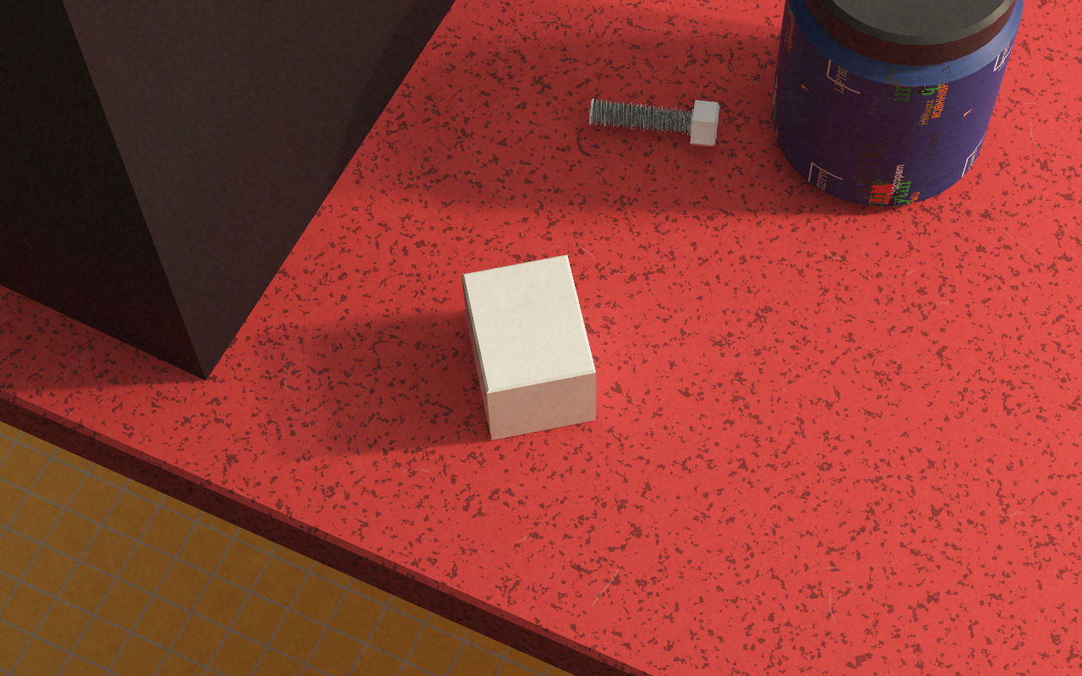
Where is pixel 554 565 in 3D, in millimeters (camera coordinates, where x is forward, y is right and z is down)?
(655, 4, 75)

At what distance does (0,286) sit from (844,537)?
0.309 meters

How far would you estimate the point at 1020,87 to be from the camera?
2.429 ft

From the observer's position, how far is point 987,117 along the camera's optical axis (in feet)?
2.272

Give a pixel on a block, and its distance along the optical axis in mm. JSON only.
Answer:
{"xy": [530, 346], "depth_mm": 652}

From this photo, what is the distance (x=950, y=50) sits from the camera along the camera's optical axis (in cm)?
63.6

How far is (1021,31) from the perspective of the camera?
75.2 centimetres

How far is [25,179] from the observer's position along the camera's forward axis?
616 mm

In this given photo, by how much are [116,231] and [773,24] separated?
0.899 feet

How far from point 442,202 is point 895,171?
0.530 feet

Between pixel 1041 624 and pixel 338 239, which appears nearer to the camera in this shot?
pixel 1041 624

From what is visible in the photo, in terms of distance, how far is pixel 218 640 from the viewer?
1416 millimetres

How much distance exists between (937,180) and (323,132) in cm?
21.6

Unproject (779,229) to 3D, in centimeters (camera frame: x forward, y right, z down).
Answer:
(71.4, 8.5, -3.9)

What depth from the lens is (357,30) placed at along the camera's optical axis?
0.688m

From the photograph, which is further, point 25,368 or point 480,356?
point 25,368

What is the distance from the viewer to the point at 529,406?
25.96 inches

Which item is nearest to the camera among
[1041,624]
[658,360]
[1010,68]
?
[1041,624]
